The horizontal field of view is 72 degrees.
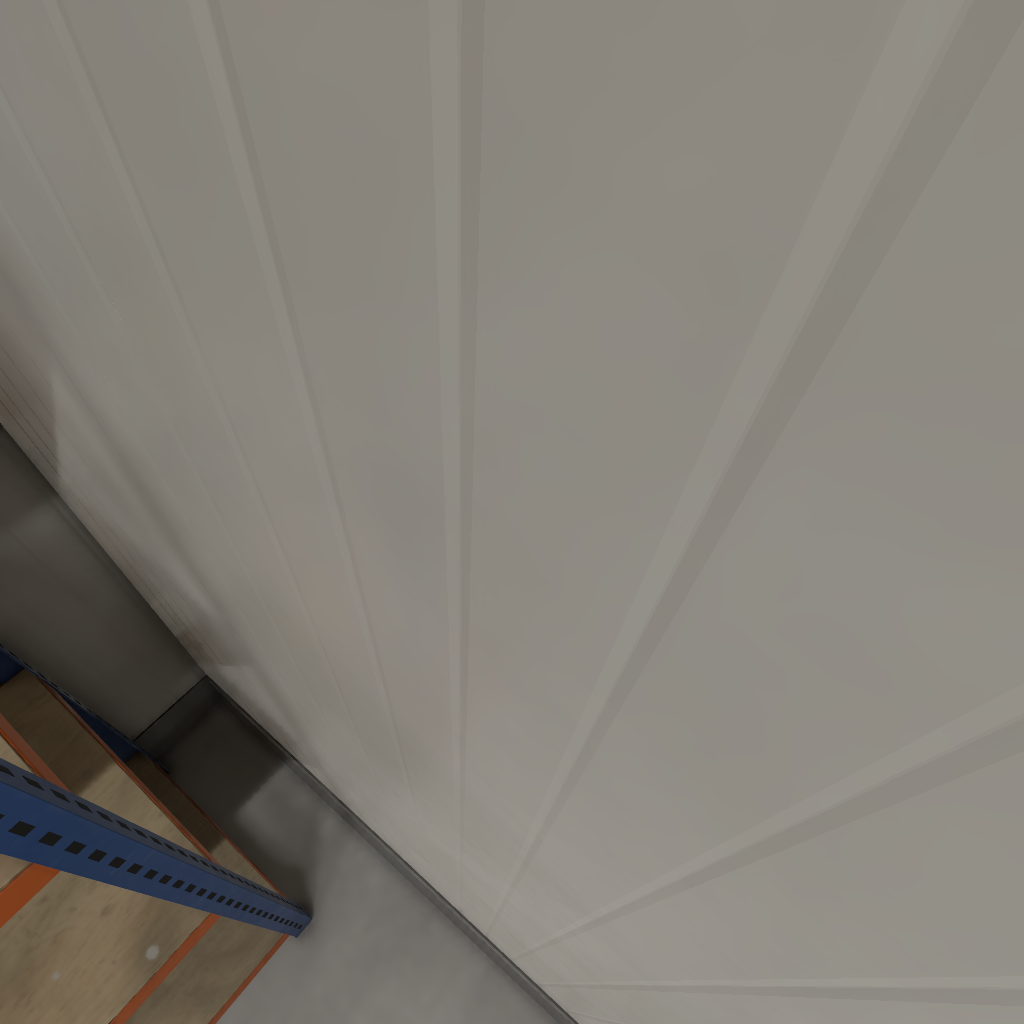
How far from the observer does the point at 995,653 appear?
102 mm

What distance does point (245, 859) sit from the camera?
4.105 ft

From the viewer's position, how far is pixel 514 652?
0.744ft

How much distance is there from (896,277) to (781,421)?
0.086 feet

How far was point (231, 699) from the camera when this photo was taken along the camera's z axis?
140.7cm

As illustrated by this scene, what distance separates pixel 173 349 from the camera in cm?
24.6

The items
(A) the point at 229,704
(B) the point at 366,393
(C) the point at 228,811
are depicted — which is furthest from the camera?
(A) the point at 229,704

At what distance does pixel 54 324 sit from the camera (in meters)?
0.333

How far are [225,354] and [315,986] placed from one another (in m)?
1.372

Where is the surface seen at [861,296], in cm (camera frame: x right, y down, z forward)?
(4.0, -2.5, 8.1)

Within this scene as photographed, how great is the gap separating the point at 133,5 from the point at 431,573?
0.157 metres

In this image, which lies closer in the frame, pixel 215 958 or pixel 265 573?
pixel 265 573

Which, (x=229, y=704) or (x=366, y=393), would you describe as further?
(x=229, y=704)

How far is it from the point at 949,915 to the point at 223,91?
0.231 meters

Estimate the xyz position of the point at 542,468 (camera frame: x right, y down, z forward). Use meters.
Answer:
(0.006, -0.009, 0.146)

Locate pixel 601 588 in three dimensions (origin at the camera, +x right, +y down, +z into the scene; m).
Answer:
(0.021, 0.018, 0.163)

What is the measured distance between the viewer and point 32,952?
808 mm

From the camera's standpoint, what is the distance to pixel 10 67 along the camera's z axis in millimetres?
183

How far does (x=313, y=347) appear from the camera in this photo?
0.580 ft

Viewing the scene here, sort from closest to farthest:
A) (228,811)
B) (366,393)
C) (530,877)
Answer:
(366,393), (530,877), (228,811)

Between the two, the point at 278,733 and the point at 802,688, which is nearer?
the point at 802,688

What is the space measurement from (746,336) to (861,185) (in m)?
0.024

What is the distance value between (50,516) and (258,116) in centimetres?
96.3
